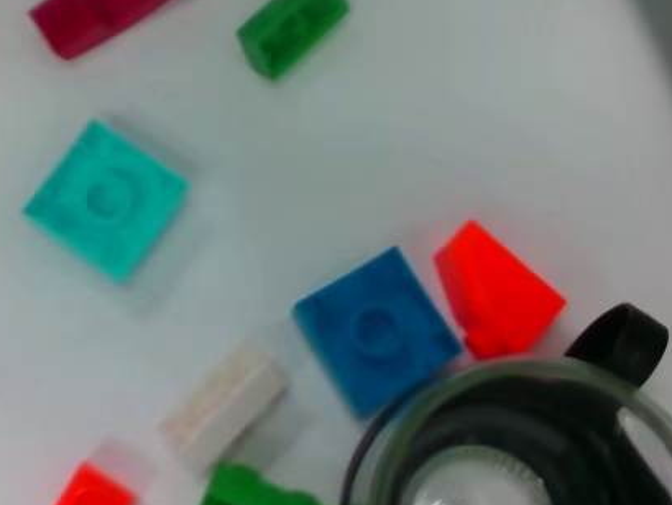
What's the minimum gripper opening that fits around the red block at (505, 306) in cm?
2.2 cm
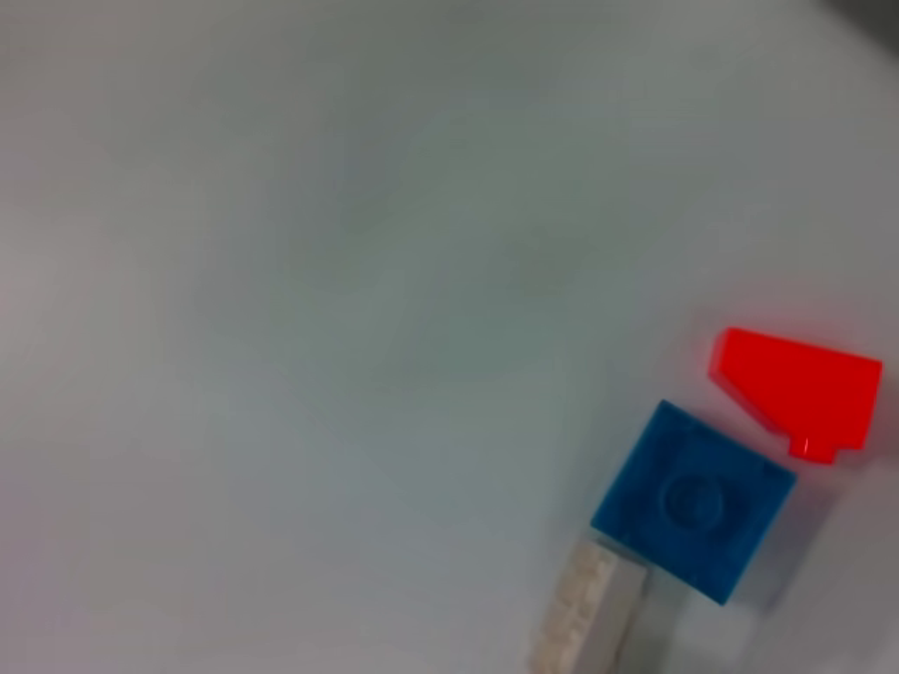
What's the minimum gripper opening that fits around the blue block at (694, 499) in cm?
3.2 cm
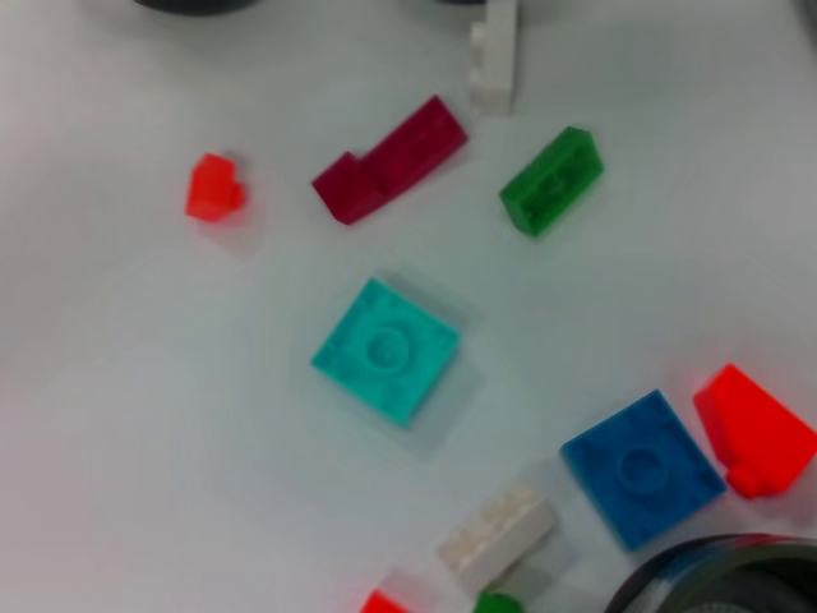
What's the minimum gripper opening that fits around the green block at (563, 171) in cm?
1.7 cm
